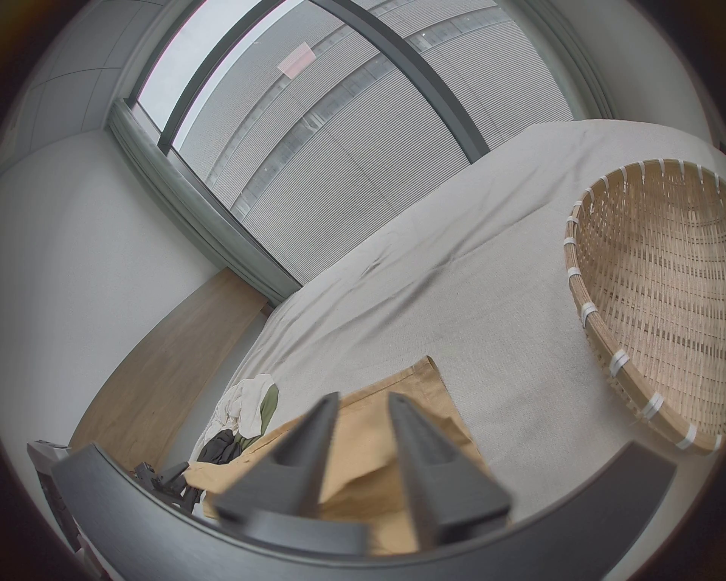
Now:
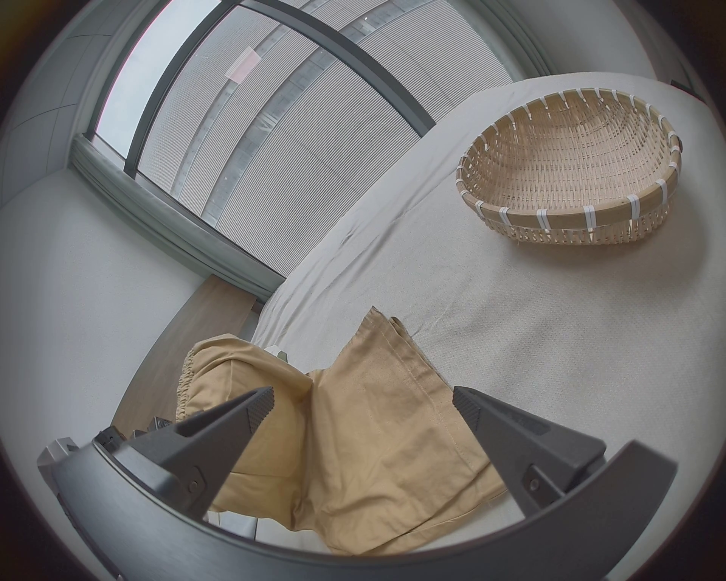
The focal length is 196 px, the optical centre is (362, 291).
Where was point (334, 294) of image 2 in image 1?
[345, 342]
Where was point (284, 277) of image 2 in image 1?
[299, 285]
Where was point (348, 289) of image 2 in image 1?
[362, 344]
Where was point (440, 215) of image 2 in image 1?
[504, 283]
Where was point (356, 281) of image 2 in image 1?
[375, 339]
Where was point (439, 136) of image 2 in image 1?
[497, 167]
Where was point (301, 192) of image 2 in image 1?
[334, 201]
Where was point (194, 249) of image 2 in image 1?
[213, 238]
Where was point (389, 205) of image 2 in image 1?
[431, 240]
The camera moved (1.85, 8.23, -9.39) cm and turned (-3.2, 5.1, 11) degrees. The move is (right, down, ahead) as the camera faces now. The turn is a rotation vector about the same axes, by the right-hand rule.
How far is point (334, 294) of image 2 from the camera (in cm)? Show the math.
Match in image 1: (345, 342)
Lens distortion: small
Corrected for the turn = (345, 342) rotated by (3.2, -5.1, -11) degrees = (337, 335)
Parallax in y = 335 − 294 = 41 px
Pixels from centre = 335 − 291 = 44 px
Depth = (focal length × move down − pixels from centre × move ahead) ÷ parallax = (196 × 8.23 − 44 × (-9.39)) ÷ 41 = (1613.08 − (-413.16)) ÷ 41 = 2026.24 ÷ 41 = 49.4 cm
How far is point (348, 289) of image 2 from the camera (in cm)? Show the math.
Match in image 1: (362, 344)
Lens distortion: small
Corrected for the turn = (362, 344) rotated by (3.2, -5.1, -11) degrees = (354, 333)
Parallax in y = 333 − 289 = 44 px
Pixels from centre = 333 − 291 = 42 px
Depth = (focal length × move down − pixels from centre × move ahead) ÷ parallax = (196 × 8.23 − 42 × (-9.39)) ÷ 44 = (1613.08 − (-394.38)) ÷ 44 = 2007.46 ÷ 44 = 45.6 cm
